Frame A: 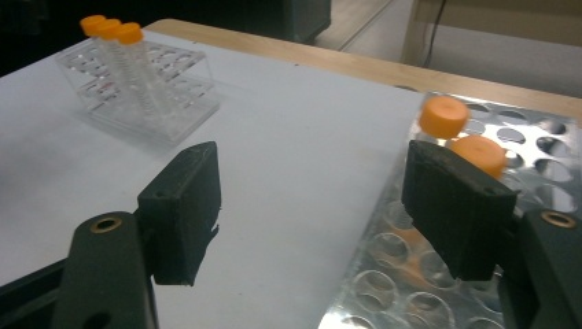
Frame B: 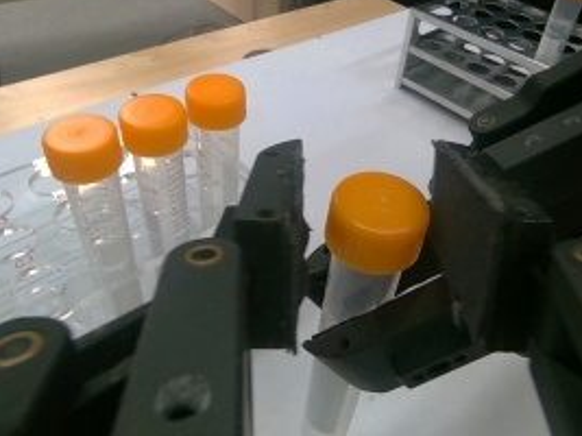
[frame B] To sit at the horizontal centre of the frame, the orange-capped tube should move right.
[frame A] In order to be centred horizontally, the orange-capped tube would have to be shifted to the right.
